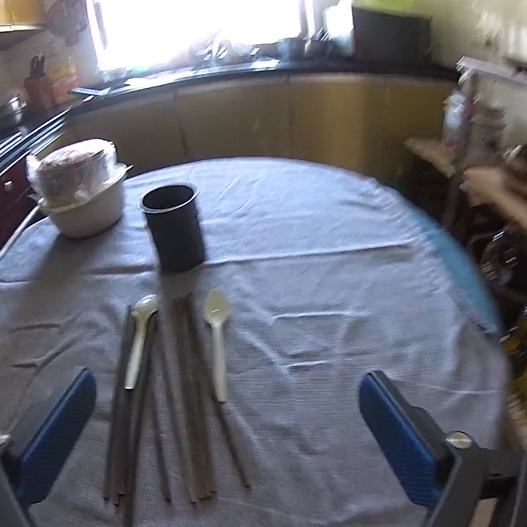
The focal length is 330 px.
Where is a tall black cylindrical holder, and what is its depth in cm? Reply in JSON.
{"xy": [178, 233], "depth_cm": 42.4}
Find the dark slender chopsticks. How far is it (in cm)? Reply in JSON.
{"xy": [190, 390], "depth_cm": 31.8}
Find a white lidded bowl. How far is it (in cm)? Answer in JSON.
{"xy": [84, 201], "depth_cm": 51.0}
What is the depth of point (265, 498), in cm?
22.7
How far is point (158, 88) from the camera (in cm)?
104.9
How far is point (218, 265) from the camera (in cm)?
46.3
